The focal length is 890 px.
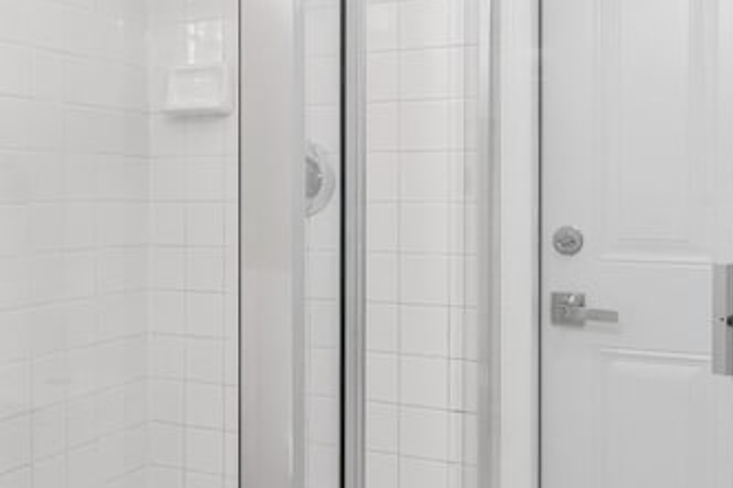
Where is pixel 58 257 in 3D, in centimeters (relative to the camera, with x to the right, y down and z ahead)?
(-41, 2, 114)

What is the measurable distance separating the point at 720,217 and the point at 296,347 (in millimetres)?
600

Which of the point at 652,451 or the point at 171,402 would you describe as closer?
the point at 171,402

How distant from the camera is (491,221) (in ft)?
4.91

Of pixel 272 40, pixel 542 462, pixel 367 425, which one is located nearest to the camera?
pixel 272 40

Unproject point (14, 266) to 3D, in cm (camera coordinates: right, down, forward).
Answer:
(-49, 3, 117)

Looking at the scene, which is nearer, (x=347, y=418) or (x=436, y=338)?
(x=347, y=418)

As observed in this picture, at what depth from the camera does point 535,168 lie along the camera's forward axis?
4.69 ft

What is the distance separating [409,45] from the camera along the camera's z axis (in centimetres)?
133

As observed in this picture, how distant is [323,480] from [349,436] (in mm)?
78

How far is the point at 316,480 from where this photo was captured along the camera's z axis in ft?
3.48

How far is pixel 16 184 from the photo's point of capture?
1.16 metres

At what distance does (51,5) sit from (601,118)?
0.78 m

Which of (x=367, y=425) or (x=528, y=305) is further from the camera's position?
(x=528, y=305)

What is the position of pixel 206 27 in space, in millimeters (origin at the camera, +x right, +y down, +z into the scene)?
(-188, -254, 1026)

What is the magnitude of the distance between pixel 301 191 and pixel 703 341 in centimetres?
62

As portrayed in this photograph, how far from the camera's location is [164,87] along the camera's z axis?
105 cm

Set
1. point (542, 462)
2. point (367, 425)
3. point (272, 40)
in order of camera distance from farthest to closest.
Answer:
1. point (542, 462)
2. point (367, 425)
3. point (272, 40)

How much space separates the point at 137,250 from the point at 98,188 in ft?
0.33

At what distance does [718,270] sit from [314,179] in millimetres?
572

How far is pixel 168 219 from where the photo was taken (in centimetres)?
106

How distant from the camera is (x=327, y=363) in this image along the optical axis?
42.3 inches

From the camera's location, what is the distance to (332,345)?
3.55ft
